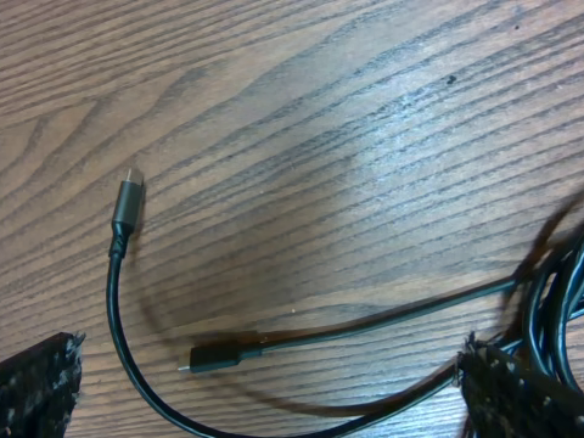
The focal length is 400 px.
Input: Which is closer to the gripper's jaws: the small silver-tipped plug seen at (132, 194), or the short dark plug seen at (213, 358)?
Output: The short dark plug
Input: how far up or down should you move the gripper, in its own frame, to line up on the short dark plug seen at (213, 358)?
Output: 7.1 cm down
